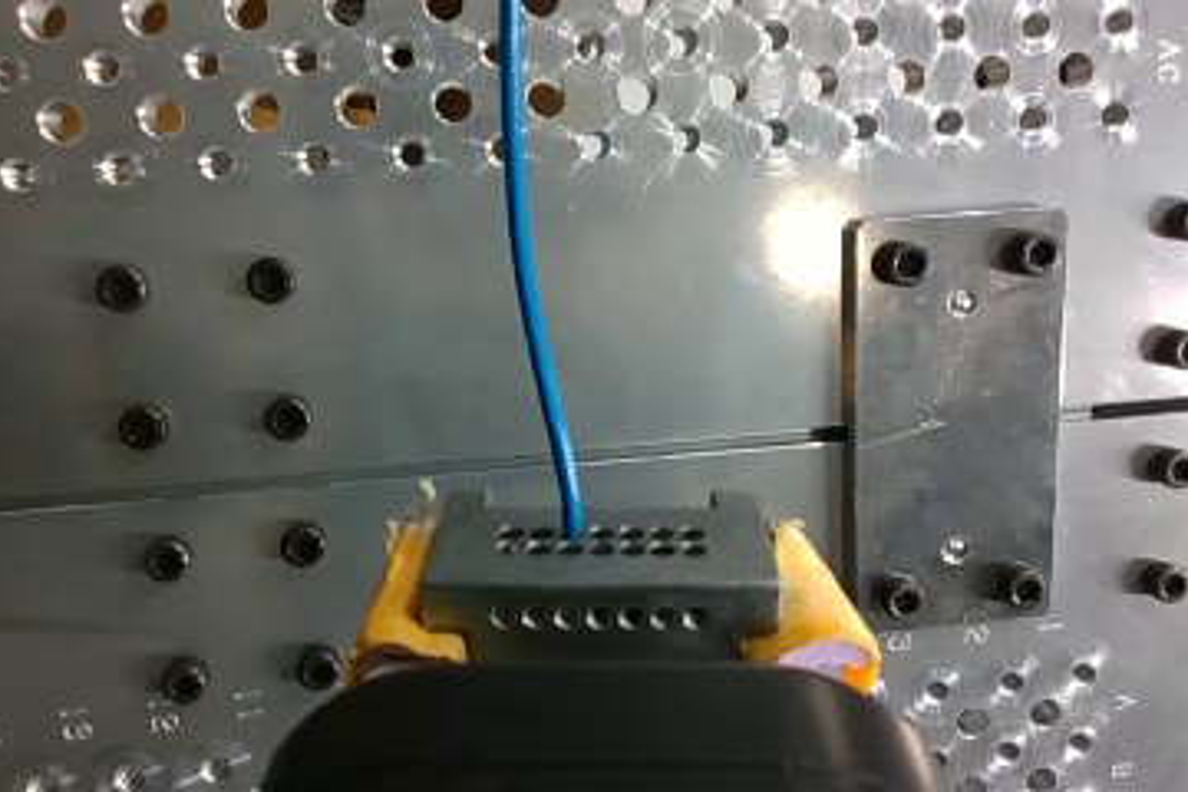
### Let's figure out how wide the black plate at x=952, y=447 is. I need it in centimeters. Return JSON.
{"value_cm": 5.2}

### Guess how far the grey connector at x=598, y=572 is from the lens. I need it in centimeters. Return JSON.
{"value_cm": 11.3}

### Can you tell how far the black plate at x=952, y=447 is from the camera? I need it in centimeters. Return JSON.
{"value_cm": 23.7}

